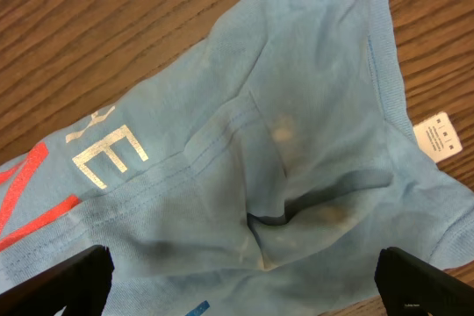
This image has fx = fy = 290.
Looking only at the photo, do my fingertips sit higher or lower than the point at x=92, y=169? The fingertips are lower in the photo.
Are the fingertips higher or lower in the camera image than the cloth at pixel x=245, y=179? In the camera image, the fingertips appear lower than the cloth at pixel x=245, y=179.
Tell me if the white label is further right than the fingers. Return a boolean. True
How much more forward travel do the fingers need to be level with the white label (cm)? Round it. 9cm along the approach axis.
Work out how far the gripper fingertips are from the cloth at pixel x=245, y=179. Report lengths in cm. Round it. About 7cm.
